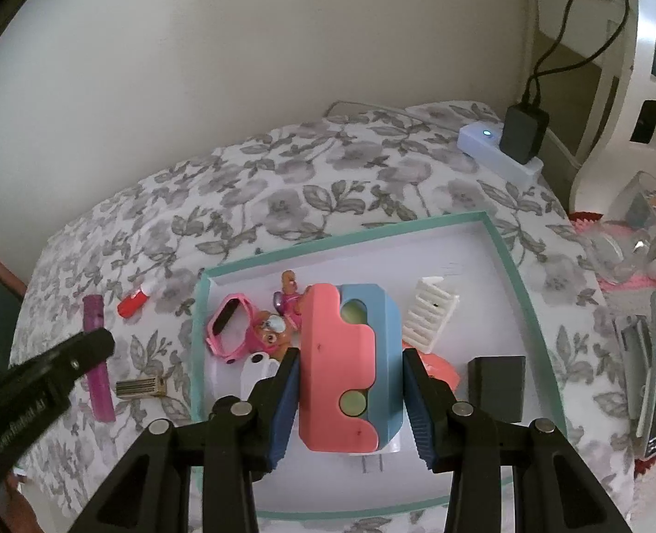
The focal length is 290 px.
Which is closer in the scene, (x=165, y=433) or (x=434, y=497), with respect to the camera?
(x=165, y=433)

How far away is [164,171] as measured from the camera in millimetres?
500

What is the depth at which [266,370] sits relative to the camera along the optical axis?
198 mm

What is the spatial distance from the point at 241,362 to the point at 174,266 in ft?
0.578

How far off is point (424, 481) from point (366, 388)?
0.143m

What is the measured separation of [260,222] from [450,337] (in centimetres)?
24.8

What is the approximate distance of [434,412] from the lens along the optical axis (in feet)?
0.242

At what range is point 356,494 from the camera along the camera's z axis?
169 mm

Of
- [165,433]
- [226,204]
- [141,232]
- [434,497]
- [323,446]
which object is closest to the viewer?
[165,433]

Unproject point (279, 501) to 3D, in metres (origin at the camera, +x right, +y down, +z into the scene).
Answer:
(-0.045, 0.195, 0.176)

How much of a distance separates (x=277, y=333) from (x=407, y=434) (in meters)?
0.132

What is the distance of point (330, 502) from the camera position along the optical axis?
0.554 ft

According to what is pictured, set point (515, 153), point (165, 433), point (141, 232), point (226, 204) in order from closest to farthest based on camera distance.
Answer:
1. point (165, 433)
2. point (515, 153)
3. point (226, 204)
4. point (141, 232)

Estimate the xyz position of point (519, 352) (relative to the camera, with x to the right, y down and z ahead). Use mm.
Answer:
(162, 72, 194)

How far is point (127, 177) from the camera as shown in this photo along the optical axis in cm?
53.2

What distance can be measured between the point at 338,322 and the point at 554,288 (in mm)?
240

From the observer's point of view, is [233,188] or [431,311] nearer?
[431,311]

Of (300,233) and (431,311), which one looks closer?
(431,311)

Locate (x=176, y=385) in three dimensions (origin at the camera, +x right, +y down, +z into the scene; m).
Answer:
(-0.165, 0.124, 0.255)

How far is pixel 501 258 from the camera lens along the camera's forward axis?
0.744 ft

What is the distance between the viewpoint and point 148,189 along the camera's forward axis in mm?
480

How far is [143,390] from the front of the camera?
24.3 cm

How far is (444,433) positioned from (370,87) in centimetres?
51.4
